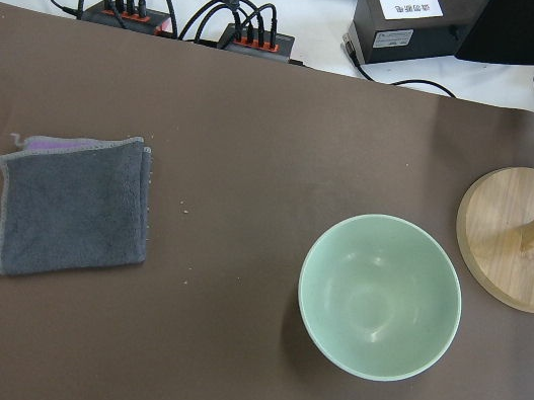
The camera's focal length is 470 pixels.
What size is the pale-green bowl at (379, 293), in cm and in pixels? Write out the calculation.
Actual span ≈ 13.2 cm
Edge pixels: (379, 215), (379, 380)
Apparent span = 380 - 215 = 165 px
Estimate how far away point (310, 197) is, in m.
0.46
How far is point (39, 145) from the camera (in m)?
0.44
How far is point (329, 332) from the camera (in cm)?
39.1
